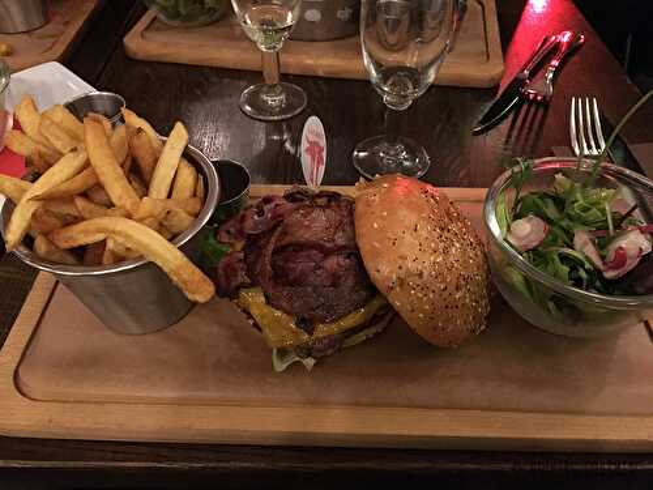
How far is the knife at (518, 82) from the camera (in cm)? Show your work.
Opposite edges: (557, 37), (477, 134)
Actual size across the line of sight ~ 12.6 cm
Size in pixels = sqrt((557 - 477)**2 + (134 - 37)**2) = 126 px
Focal length ~ 560 px
Distance = focal length * actual size / size in pixels = 560 * 12.6 / 126 = 56.0 cm
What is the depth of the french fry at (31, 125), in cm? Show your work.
Opposite edges: (21, 97), (50, 149)
Actual size across the line of sight ~ 3.6 cm
Size in pixels = sqrt((50 - 21)**2 + (149 - 97)**2) = 60 px
Distance = focal length * actual size / size in pixels = 560 * 3.6 / 60 = 33.6 cm
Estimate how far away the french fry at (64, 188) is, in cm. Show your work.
Opposite edges: (37, 198), (92, 167)
Actual size across the line of sight ~ 3.4 cm
Size in pixels = sqrt((92 - 37)**2 + (198 - 167)**2) = 63 px
Distance = focal length * actual size / size in pixels = 560 * 3.4 / 63 = 30.2 cm
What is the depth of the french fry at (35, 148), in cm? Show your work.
Opposite edges: (7, 135), (56, 162)
Actual size across the line of sight ~ 3.2 cm
Size in pixels = sqrt((56 - 7)**2 + (162 - 135)**2) = 56 px
Distance = focal length * actual size / size in pixels = 560 * 3.2 / 56 = 32.0 cm
